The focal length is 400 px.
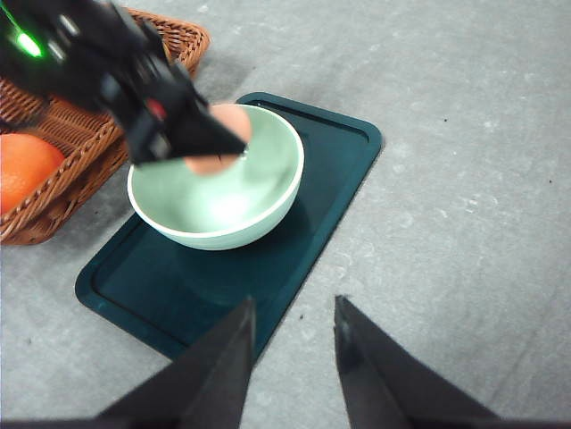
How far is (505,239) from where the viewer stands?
1.034ft

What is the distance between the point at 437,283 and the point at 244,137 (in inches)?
7.14

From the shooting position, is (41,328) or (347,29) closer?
(41,328)

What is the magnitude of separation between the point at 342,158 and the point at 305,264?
0.377 feet

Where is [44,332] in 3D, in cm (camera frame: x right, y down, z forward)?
(-18.9, 9.1, 30.8)

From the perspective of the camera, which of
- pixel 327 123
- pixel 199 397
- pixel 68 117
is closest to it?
pixel 199 397

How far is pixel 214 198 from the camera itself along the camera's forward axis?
0.353 m

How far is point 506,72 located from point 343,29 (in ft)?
0.637

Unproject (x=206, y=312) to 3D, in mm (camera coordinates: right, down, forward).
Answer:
(-65, 74, 301)

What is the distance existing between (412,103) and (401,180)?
0.104m

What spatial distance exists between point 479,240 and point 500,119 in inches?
5.62

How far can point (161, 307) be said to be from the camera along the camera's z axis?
307 mm

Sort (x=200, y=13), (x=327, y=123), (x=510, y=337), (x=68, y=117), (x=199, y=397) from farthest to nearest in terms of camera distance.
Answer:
(x=200, y=13) > (x=68, y=117) > (x=327, y=123) > (x=510, y=337) > (x=199, y=397)

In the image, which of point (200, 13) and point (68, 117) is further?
point (200, 13)

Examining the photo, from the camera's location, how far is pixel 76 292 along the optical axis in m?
0.317

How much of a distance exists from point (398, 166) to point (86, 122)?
1.085 feet

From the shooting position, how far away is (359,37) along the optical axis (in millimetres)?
489

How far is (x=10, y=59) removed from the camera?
0.227 m

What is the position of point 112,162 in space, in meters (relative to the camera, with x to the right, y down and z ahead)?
(-0.171, -0.049, 0.385)

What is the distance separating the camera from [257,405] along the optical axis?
0.264m

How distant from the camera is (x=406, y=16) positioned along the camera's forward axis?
50.3 centimetres

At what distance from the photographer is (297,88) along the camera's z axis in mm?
445

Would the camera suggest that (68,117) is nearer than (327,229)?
No
